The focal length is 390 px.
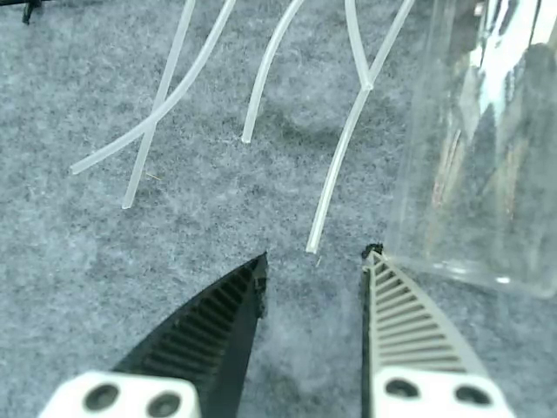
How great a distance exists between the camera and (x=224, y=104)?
0.142 m

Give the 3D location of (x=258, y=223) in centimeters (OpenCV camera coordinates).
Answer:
(-0.7, 0.5, 13.8)

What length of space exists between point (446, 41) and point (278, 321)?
0.110m

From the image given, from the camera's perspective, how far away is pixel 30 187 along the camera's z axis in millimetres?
153

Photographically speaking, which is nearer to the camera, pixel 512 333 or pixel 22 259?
pixel 512 333

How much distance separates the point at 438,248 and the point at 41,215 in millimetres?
145

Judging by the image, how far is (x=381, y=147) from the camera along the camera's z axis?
133 mm

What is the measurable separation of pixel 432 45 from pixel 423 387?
0.108m

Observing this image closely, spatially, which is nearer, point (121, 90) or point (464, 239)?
point (464, 239)

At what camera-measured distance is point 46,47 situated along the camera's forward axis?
0.509ft

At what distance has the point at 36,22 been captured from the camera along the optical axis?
15.7cm

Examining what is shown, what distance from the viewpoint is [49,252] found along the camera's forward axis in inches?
5.91

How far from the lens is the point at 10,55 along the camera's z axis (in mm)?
158

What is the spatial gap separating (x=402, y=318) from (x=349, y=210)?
45 millimetres

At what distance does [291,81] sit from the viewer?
13.8cm

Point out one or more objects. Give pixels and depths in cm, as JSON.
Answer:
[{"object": "bottle", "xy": [479, 147], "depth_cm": 12.8}]

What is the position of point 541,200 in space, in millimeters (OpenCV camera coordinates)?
(83, -2, 124)

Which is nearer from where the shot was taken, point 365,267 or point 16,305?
point 365,267
